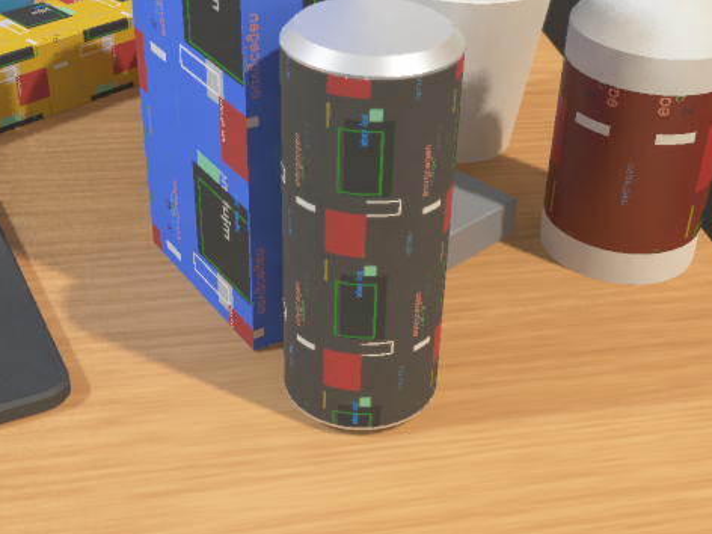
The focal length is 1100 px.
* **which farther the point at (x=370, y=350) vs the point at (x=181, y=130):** The point at (x=181, y=130).
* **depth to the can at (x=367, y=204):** 12.4 in.
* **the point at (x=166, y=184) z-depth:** 16.8 in.
